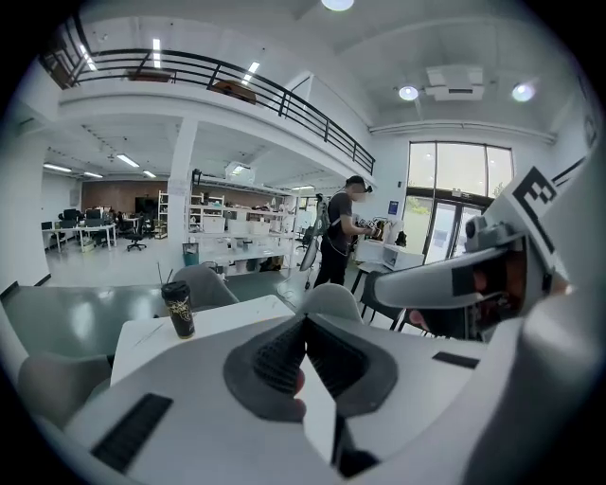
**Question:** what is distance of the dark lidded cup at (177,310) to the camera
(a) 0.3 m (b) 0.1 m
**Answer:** a

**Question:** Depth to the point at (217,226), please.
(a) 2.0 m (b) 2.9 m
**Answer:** a

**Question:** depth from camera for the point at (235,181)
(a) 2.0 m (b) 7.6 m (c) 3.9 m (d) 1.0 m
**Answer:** a

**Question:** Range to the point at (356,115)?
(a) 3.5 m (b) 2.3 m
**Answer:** a

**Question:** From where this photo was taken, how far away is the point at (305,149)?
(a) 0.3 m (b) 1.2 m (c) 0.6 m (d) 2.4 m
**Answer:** d

